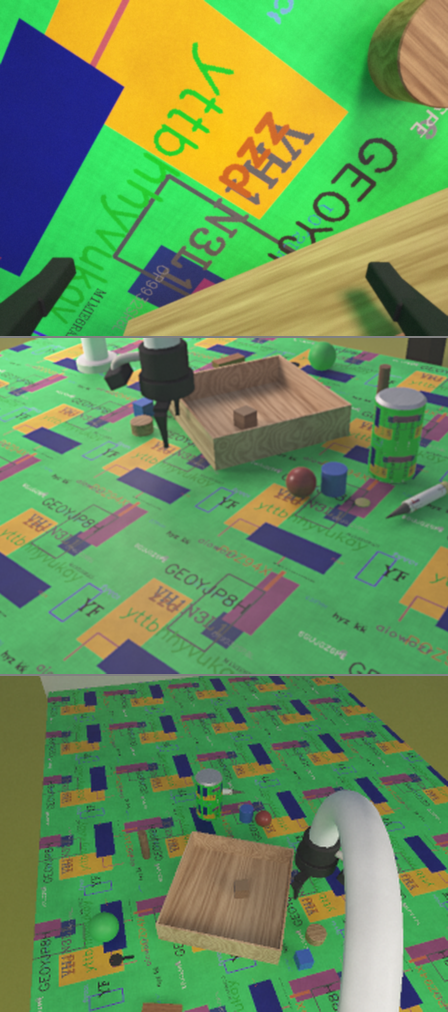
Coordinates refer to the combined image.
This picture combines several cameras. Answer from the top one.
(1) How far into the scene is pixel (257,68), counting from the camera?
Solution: 11.6 cm or so.
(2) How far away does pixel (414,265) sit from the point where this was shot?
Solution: 10.9 cm or so.
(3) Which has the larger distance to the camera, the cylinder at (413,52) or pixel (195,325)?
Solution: The more distant is pixel (195,325).
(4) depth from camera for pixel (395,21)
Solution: Close to 9.9 cm.
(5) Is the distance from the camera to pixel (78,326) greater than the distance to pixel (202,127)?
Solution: yep
